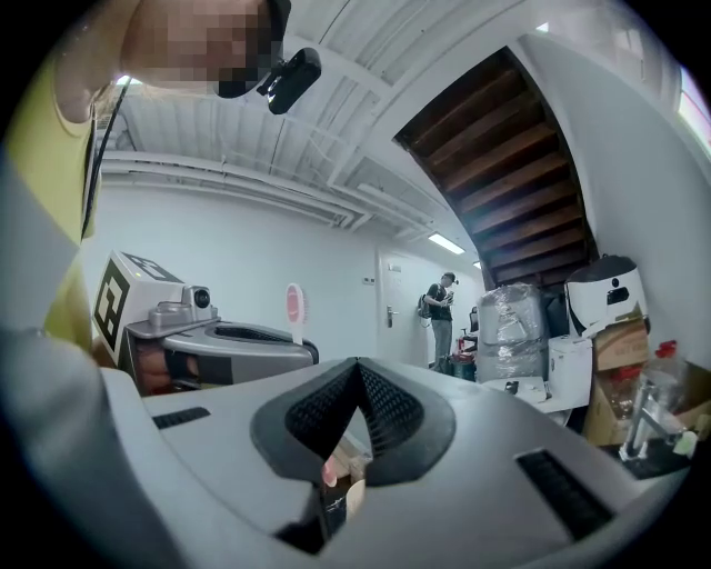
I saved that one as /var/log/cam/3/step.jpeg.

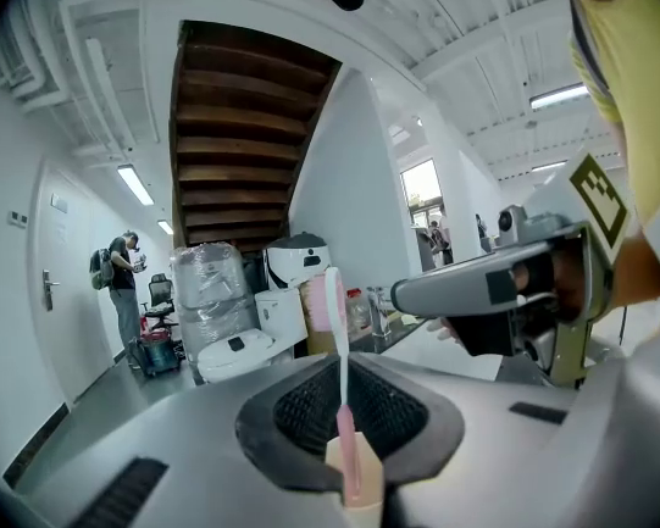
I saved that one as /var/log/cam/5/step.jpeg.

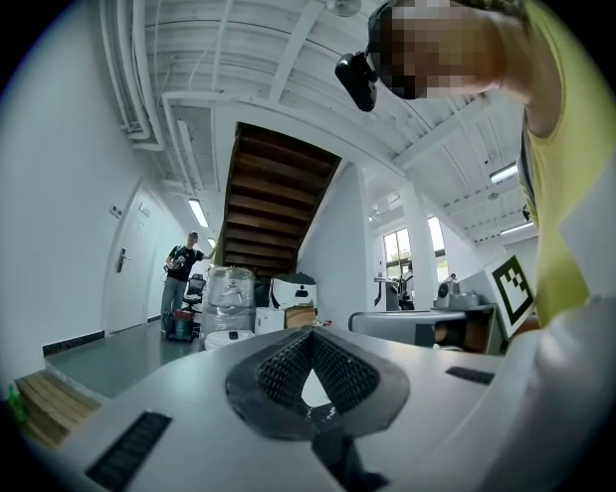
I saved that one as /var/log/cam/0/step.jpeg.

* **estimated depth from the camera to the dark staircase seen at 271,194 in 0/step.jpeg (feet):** 7
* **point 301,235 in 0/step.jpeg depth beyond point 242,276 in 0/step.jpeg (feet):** 3
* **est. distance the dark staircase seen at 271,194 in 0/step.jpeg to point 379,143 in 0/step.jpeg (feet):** 5
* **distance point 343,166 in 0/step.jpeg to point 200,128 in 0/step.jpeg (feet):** 6
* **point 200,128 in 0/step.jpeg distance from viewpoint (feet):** 4
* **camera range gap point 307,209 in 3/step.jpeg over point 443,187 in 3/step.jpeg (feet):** 2
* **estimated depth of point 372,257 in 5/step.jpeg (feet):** 5
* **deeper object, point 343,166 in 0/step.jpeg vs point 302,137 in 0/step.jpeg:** point 343,166 in 0/step.jpeg
